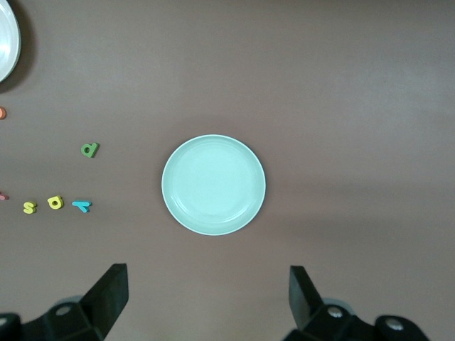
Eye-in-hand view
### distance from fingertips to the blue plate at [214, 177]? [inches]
15.0 in.

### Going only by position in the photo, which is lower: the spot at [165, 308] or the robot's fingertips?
The spot at [165, 308].

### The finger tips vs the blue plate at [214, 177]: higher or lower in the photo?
Lower.

